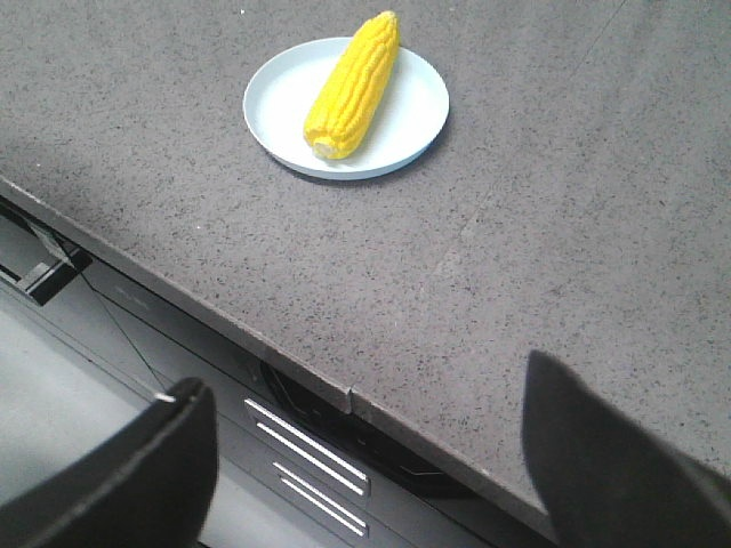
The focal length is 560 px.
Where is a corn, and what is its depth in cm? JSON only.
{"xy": [346, 103], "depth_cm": 46.2}
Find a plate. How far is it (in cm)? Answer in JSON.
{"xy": [282, 90], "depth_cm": 53.4}
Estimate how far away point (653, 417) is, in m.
0.35
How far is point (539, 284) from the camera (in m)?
0.41
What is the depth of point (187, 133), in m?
0.51
